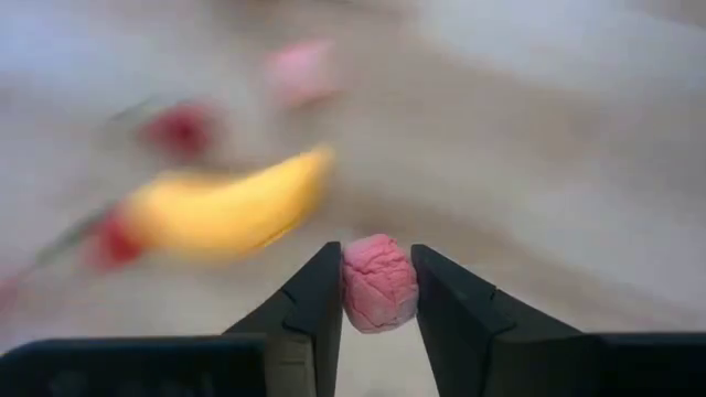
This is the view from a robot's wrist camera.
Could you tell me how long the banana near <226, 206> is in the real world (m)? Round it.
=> Around 0.10 meters
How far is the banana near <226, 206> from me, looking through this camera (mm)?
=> Around 162 millimeters
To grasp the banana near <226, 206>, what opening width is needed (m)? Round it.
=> Around 0.04 meters
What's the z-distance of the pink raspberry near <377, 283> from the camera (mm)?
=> Around 93 millimeters
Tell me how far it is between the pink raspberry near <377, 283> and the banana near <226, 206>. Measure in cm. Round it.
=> Around 10 centimeters
